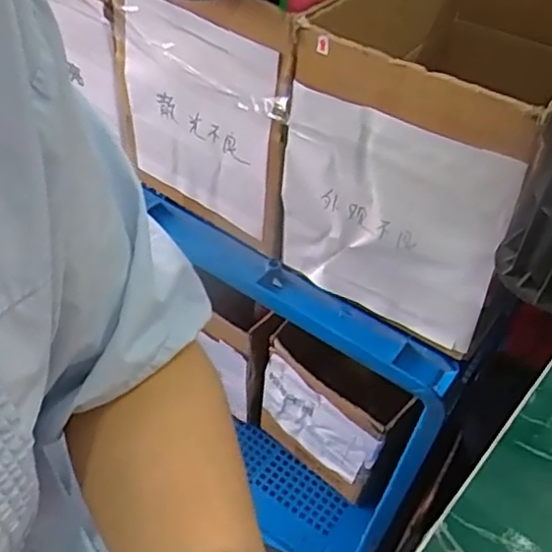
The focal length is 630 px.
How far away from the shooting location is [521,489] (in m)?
0.311

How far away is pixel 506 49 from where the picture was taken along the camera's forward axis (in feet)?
2.406

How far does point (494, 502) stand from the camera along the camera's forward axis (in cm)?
30.7

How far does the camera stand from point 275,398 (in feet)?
3.290

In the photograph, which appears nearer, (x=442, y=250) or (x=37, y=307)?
(x=37, y=307)

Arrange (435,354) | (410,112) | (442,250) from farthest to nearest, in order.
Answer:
1. (435,354)
2. (442,250)
3. (410,112)

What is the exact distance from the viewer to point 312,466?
104.5cm

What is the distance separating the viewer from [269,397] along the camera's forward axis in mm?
1015

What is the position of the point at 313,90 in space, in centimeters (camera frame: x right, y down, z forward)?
(3.0, -14.9, 50.8)

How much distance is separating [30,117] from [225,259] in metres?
0.490

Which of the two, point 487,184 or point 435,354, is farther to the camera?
point 435,354

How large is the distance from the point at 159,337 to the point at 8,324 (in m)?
0.092

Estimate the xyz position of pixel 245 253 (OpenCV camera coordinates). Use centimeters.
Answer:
(-3.3, -2.4, 68.8)

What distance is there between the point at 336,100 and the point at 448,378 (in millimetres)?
280

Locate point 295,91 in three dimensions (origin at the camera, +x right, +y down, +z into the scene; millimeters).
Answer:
(16, -152, 522)

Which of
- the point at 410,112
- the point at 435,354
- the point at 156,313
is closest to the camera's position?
the point at 156,313

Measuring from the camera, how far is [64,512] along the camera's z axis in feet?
1.201

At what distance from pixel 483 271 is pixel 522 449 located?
20.8cm

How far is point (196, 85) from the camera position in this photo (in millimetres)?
590

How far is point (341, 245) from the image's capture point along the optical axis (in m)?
0.592

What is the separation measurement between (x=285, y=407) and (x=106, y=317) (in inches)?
29.56

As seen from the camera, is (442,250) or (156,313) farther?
(442,250)

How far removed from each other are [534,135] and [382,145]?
0.392 feet
